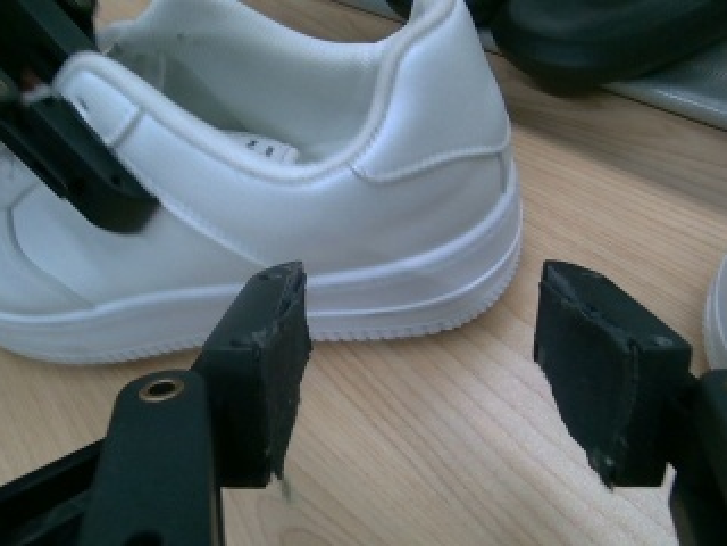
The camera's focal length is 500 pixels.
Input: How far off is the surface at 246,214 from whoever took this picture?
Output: It's about 148 millimetres away.
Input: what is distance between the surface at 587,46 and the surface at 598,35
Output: Around 7 millimetres.
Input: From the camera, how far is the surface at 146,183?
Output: It's 149 millimetres away.
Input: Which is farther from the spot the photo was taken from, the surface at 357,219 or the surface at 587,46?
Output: the surface at 587,46
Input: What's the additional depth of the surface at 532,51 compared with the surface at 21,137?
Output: The gap is 75 millimetres.
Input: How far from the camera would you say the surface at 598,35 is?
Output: The depth is 205 millimetres.
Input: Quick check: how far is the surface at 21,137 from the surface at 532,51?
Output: ~194 millimetres
